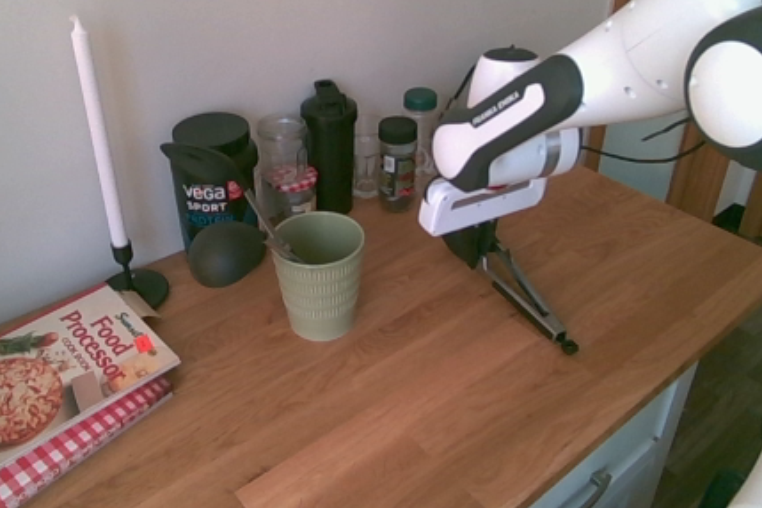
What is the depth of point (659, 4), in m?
0.558
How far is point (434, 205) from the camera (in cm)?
94.7
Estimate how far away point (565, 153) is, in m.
0.817
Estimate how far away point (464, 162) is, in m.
0.785
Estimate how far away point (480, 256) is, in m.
1.053
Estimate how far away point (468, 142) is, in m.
0.776
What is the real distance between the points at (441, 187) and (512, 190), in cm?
12.2
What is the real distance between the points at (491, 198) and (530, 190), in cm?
6.9
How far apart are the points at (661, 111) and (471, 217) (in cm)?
39.3
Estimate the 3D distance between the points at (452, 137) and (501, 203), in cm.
24.1
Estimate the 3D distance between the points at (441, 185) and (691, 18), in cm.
45.2
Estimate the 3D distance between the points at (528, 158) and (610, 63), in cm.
20.3
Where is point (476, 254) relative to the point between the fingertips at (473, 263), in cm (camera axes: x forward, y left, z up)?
-2.7, 0.0, 1.6
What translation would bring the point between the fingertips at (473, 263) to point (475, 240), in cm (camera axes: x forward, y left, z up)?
-4.6, 0.6, 3.9
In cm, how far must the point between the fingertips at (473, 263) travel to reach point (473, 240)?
6.2
